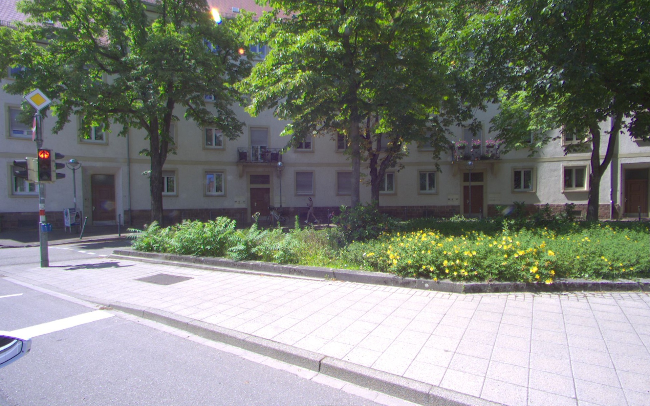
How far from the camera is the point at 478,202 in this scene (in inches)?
938

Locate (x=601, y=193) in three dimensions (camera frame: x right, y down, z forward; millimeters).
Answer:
(17700, -1004, 21323)

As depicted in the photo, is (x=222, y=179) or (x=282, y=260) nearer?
(x=282, y=260)

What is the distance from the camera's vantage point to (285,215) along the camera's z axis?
68.0ft

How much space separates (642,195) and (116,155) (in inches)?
1296

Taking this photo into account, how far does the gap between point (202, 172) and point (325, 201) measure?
8692 millimetres

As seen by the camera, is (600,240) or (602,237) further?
(602,237)

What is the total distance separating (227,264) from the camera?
24.5 feet

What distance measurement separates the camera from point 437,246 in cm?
548

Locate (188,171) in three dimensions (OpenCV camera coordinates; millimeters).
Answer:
(-9043, -2394, 21902)

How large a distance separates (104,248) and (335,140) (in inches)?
549

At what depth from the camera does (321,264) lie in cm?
669

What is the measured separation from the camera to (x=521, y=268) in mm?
4834

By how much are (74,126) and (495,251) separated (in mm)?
22716

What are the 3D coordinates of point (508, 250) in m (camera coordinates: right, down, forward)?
(2.77, 0.60, 5.05)

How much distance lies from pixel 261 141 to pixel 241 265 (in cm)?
1746

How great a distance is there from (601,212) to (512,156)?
20.5ft

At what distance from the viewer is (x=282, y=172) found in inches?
933

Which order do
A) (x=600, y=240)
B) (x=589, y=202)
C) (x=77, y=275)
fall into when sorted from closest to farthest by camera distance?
(x=600, y=240)
(x=77, y=275)
(x=589, y=202)

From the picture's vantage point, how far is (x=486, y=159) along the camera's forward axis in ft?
74.3

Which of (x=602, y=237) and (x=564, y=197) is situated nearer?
(x=602, y=237)

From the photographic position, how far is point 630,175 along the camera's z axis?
21334 millimetres

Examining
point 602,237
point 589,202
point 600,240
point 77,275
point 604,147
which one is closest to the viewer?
point 600,240
